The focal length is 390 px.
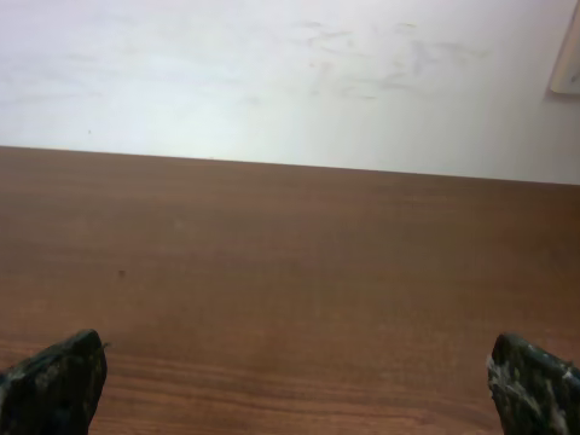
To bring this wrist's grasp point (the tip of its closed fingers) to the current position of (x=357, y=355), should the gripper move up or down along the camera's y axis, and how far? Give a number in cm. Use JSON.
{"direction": "down", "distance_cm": 7.5}

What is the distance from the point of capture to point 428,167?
612mm

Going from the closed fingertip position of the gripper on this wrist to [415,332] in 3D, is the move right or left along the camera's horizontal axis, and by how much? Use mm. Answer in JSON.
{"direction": "right", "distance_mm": 105}

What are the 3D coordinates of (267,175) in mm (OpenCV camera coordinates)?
(-33, -62, 591)

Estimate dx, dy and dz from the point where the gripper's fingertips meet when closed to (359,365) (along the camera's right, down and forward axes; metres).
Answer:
(0.052, 0.079, 0.206)

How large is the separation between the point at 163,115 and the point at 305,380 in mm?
465

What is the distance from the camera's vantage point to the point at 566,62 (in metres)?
0.512

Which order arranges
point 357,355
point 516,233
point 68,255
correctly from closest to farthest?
point 357,355 → point 68,255 → point 516,233

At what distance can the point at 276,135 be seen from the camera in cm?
60.6

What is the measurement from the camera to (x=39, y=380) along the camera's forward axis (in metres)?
0.073

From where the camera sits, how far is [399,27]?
1.695 feet

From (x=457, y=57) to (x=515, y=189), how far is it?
219 mm

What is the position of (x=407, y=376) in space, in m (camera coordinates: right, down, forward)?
(0.089, 0.120, 0.293)

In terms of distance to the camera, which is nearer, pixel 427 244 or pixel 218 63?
pixel 427 244

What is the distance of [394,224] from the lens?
48.6 centimetres

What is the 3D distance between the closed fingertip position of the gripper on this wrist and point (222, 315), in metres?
0.256

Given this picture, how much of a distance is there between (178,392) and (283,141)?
0.417 meters

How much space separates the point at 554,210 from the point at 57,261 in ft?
2.026

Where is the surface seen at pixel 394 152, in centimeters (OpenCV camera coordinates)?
(16.2, -10.0, 60.5)

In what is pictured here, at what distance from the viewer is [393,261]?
1.370 ft

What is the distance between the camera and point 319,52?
1.773 ft

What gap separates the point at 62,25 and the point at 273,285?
481 millimetres

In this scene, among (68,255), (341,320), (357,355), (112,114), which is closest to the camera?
(357,355)

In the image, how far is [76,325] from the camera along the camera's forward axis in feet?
1.062

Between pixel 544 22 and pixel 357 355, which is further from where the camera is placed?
pixel 544 22

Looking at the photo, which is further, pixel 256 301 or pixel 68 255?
pixel 68 255

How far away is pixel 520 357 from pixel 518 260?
1.324 ft
